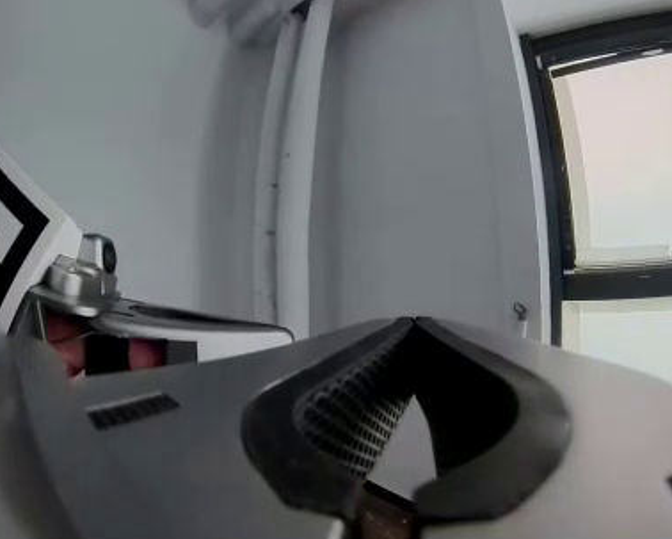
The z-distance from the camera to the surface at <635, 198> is 46.6 cm.
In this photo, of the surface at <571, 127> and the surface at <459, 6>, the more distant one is the surface at <571, 127>.
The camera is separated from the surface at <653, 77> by 29.6 cm.
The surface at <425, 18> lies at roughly 58.4 cm from the camera.
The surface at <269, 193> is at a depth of 87.5 cm.
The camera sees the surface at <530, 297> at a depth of 50.7 cm.
